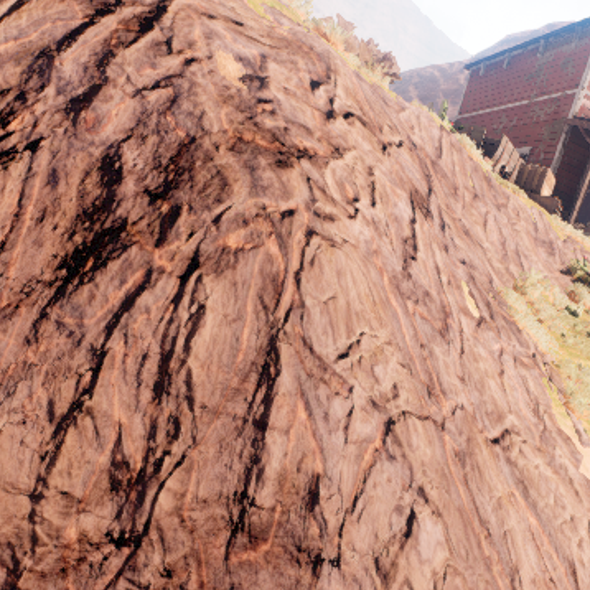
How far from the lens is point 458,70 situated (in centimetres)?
6311

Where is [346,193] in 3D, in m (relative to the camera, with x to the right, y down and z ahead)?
(0.36, -0.62, 3.48)

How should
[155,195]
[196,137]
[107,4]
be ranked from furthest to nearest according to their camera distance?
[107,4], [196,137], [155,195]

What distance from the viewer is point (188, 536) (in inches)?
83.7

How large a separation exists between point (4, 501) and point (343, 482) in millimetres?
1346

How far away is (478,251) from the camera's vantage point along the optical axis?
6786 mm

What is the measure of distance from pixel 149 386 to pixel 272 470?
63 centimetres

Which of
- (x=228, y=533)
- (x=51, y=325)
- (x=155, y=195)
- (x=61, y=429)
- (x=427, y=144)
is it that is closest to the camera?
(x=228, y=533)

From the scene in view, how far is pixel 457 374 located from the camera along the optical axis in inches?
131

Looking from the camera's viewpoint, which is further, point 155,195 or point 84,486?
point 155,195

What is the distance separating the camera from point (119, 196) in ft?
9.12

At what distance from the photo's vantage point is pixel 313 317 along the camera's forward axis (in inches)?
105

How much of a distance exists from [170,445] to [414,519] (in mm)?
1185

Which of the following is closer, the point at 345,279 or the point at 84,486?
the point at 84,486

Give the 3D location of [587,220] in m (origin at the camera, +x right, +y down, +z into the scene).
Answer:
(15.40, -3.93, 26.42)

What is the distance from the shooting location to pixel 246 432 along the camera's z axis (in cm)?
229

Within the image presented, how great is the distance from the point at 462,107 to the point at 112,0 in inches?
893

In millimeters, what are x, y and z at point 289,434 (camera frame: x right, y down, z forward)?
(-17, 630, 2328)

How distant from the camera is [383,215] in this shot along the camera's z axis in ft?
12.2

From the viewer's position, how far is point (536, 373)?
4423 millimetres

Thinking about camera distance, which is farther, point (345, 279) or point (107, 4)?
point (107, 4)

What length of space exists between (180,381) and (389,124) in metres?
3.88

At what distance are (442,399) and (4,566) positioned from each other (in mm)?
2184
